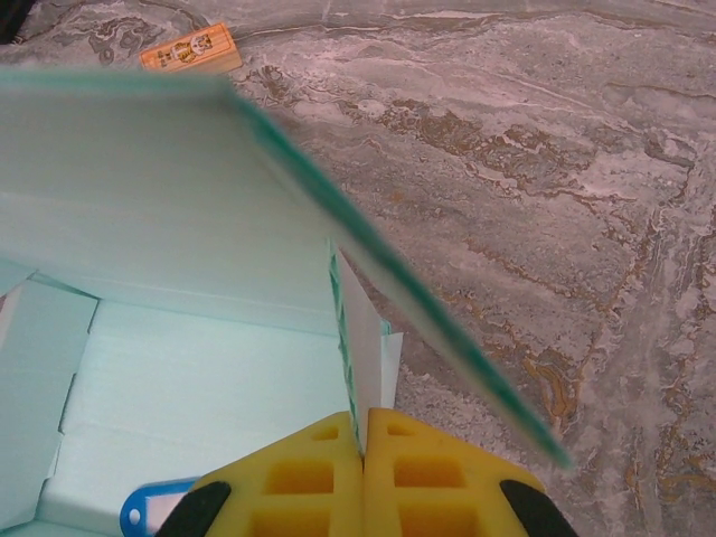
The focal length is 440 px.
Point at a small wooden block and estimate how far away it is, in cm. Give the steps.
Pixel: (205, 50)
Edges: (160, 71), (233, 43)
Apparent size = √((233 − 160)² + (71 − 43)²) = 78 px
Actual size ≈ 4.9 cm
Distance from the camera = focal length × actual size / apparent size = 440 × 4.9 / 78 = 27.6 cm
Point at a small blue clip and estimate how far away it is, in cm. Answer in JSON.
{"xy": [150, 503], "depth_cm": 17.8}
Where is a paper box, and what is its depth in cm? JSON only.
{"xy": [244, 319], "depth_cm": 19.1}
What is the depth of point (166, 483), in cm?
18.1
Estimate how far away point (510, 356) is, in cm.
20.1
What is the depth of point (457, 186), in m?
0.239
